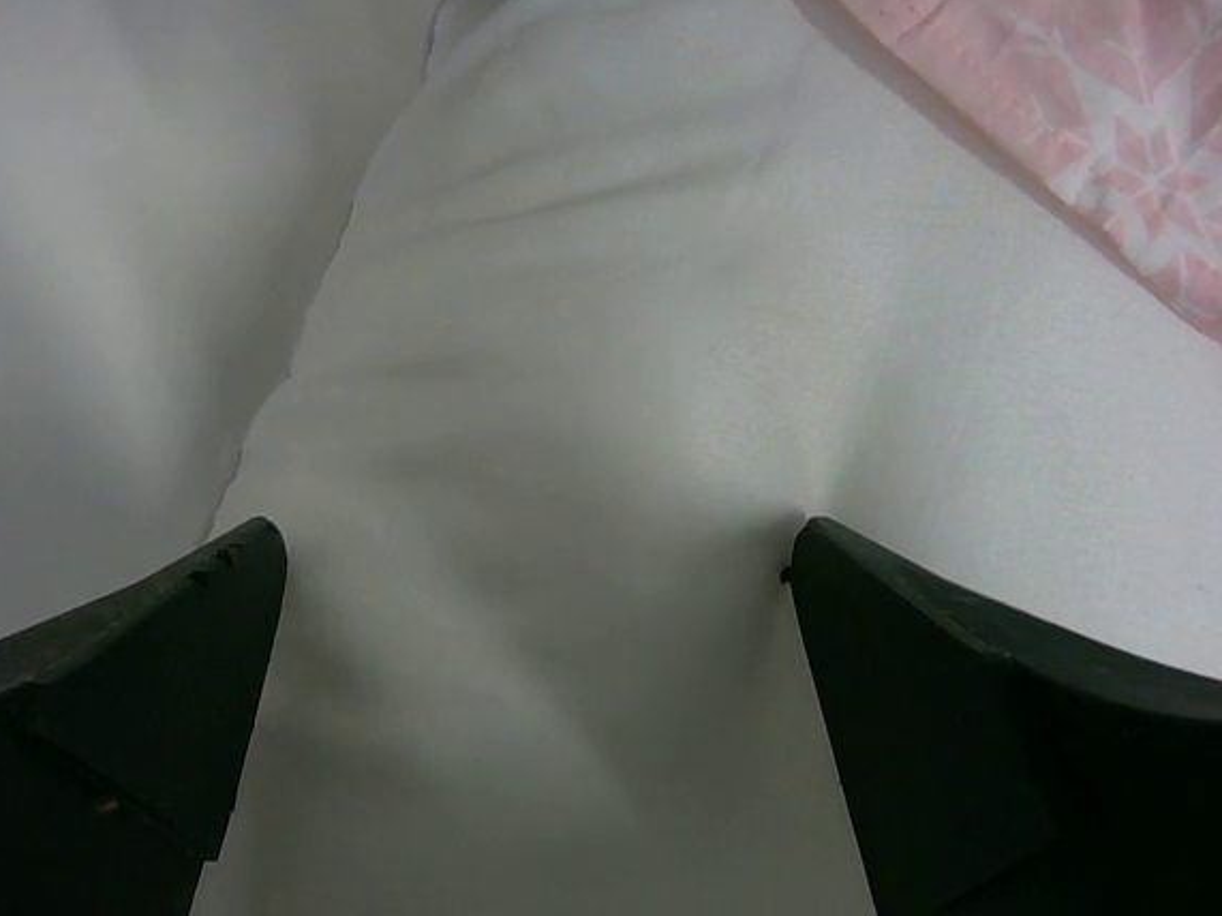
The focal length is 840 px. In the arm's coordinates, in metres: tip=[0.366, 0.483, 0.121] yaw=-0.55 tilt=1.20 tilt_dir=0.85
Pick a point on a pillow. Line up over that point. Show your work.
Pillow: at (559, 382)
Spot straight below the gripper: (536, 540)
Offset right in the picture ≈ 0.001 m
Offset up in the picture ≈ 0.027 m
Picture right, in the arm's axes = (cos(yaw), sin(yaw)) = (cos(-0.55), sin(-0.55)) = (0.853, -0.523)
Picture up, in the arm's axes = (-sin(yaw), cos(yaw)) = (0.523, 0.853)
Move = offset right × picture right + offset up × picture up = 0.001 × (0.853, -0.523) + 0.027 × (0.523, 0.853) = (0.015, 0.023) m
Goal = tip + move = (0.366, 0.483) + (0.015, 0.023) = (0.381, 0.506) m
Length of the move = √(0.015² + 0.023²) = 0.027 m
Lined up before the move (within 0.02 m)? 0.027 ≥ 0.02, so no
